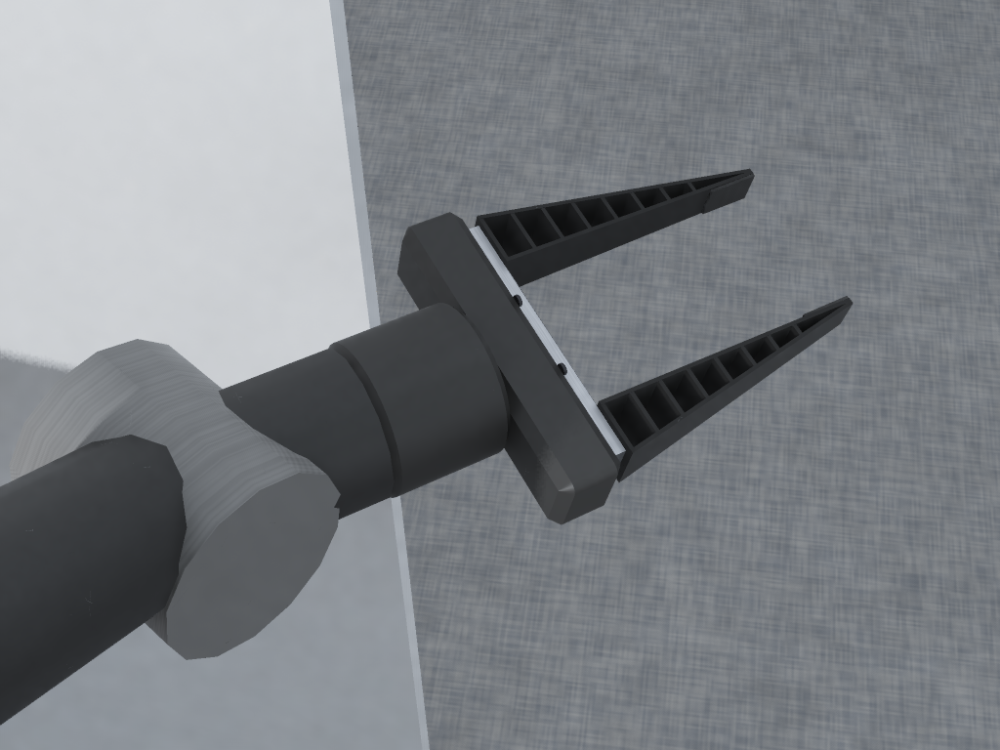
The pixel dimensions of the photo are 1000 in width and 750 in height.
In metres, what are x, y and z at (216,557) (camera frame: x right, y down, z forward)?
(-0.092, 0.059, 0.481)

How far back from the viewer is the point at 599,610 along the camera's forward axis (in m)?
1.559

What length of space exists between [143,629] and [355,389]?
58.8 cm

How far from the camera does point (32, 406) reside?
0.840 metres

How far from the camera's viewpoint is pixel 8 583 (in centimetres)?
40.1

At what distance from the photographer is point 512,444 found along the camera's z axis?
55.7 cm

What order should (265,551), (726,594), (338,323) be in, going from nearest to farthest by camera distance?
(265,551)
(338,323)
(726,594)

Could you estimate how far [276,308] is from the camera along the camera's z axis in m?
0.738

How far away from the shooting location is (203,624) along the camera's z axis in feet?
1.638

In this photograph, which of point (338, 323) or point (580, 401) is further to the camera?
point (338, 323)

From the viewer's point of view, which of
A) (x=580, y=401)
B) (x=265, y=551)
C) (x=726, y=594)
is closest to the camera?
(x=265, y=551)

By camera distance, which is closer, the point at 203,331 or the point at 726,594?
the point at 203,331

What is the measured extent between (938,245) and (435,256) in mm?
1419

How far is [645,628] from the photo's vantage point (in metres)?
1.546

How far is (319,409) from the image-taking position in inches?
20.31

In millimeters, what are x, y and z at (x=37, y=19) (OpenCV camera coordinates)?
(-189, -146, 609)

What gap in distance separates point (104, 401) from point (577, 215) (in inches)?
8.16

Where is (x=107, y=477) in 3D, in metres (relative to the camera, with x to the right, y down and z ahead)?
(-0.121, 0.031, 0.460)

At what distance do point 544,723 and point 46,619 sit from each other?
112.3 cm

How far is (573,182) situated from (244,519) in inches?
59.09

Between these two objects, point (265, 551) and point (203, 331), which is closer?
point (265, 551)

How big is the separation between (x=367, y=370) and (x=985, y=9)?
185.9cm

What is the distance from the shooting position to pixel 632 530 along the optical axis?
1618 millimetres
